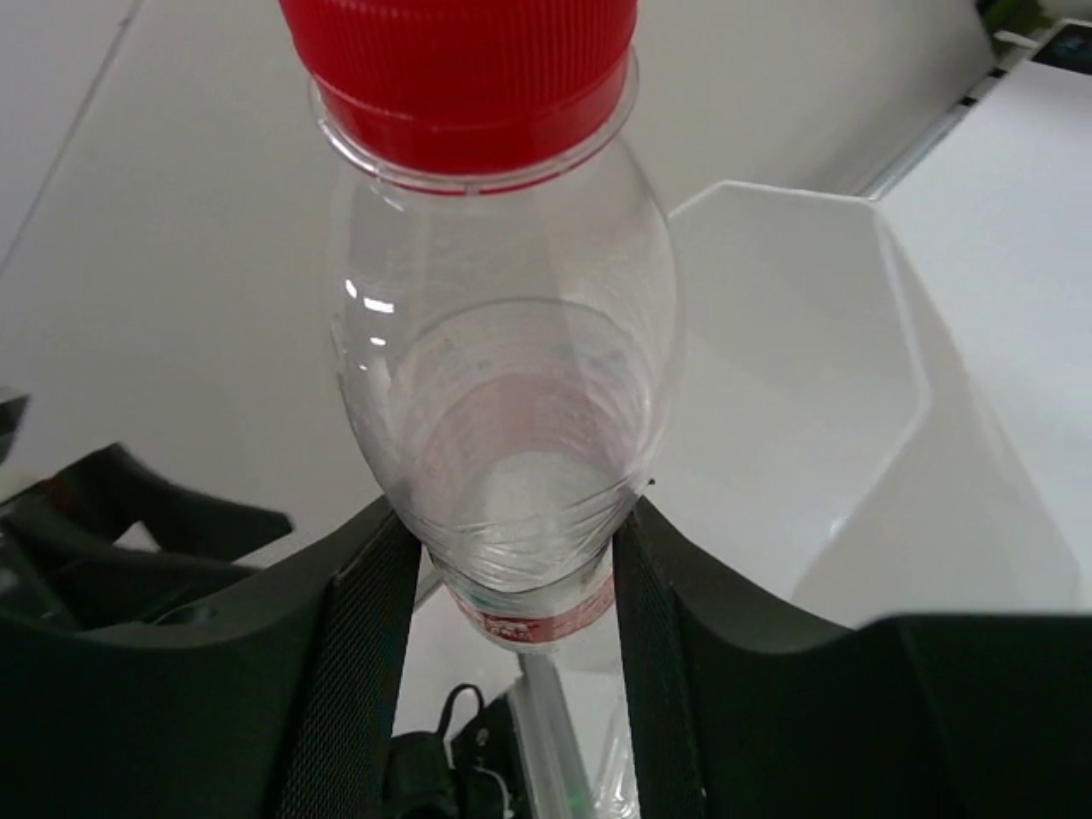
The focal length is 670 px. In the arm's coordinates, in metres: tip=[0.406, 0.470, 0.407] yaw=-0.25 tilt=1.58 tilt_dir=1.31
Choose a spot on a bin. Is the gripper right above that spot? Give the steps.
Bin: pixel (819, 393)
Where the gripper would land: (1060, 778)
Offset right in the image ≈ 0.008 m, after correcting for the viewing angle (in raw pixels, the point is left of the landing spot)
Offset up in the image ≈ 0.151 m
Image right, in the arm's axes = (cos(yaw), sin(yaw)) = (cos(-0.25), sin(-0.25)) = (0.969, -0.247)
Image up, in the arm's axes = (-sin(yaw), cos(yaw)) = (0.247, 0.969)
Move = offset right × image right + offset up × image up = 0.008 × (0.969, -0.247) + 0.151 × (0.247, 0.969) = (0.045, 0.144) m
Target = tip + move = (0.406, 0.470) + (0.045, 0.144) = (0.451, 0.614) m
Length of the move = √(0.045² + 0.144²) = 0.151 m
Lined up (within 0.02 m)? 0.151 ≥ 0.02, so no
